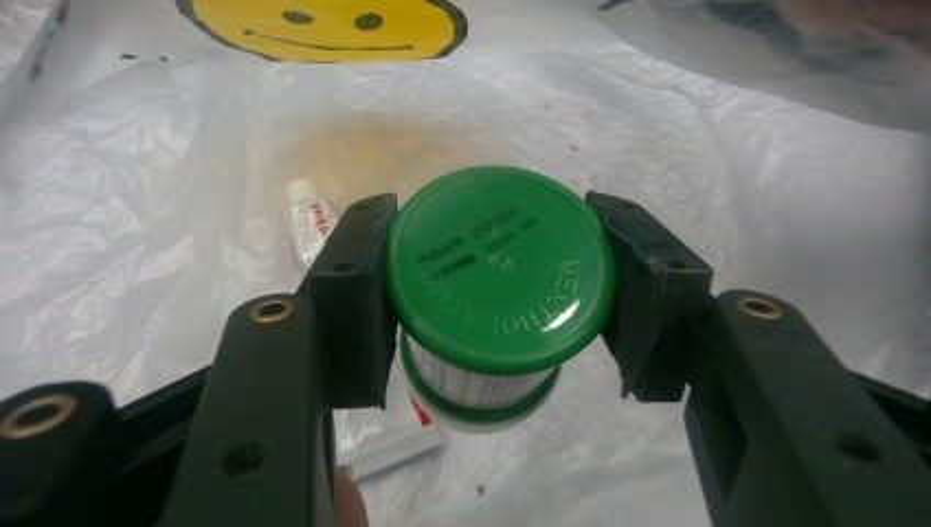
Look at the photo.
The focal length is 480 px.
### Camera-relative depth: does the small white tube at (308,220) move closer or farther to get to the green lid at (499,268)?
closer

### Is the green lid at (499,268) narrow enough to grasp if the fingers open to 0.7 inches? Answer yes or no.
no

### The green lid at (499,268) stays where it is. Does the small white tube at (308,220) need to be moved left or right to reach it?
right

